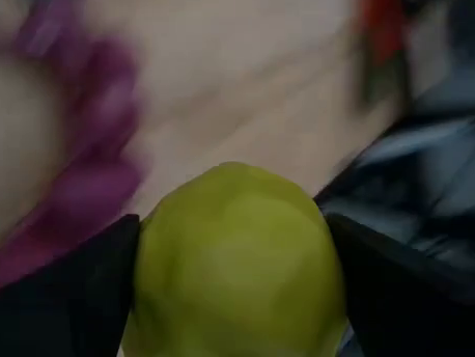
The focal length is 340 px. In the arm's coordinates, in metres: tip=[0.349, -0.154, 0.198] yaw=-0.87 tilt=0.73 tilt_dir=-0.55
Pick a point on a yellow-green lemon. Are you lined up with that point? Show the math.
Yellow-green lemon: at (231, 258)
Spot straight below the gripper: (80, 181)
Error right in the image ≈ -0.021 m, ignoring height (the point only appears right of the landing spot because of the viewpoint)
Error up in the image ≈ 0.002 m
Image right, in the arm's axes = (cos(yaw), sin(yaw)) = (cos(-0.87), sin(-0.87)) = (0.645, -0.764)
Image up, in the arm's axes = (-sin(yaw), cos(yaw)) = (0.764, 0.645)
Move = error right × image right + error up × image up = -0.021 × (0.645, -0.764) + 0.002 × (0.764, 0.645) = (-0.012, 0.017) m
New position = tip + move = (0.349, -0.154) + (-0.012, 0.017) = (0.337, -0.137) m
Length of the move = √((-0.012)² + 0.017²) = 0.021 m
Lined up (within 0.02 m)? 0.021 ≥ 0.02, so no
